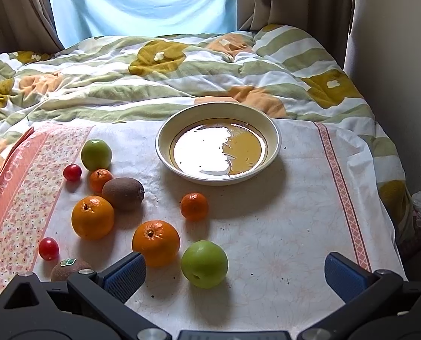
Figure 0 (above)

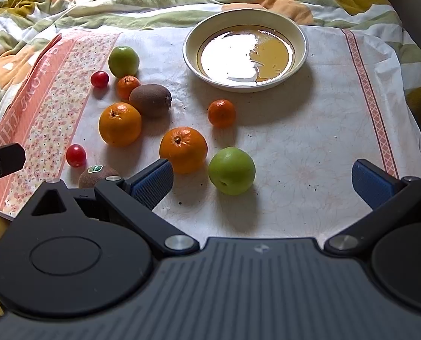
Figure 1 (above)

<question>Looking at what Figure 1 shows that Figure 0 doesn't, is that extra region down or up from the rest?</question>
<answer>Down</answer>
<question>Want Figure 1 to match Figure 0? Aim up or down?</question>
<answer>Up</answer>
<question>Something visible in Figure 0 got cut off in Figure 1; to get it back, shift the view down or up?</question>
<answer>Up</answer>
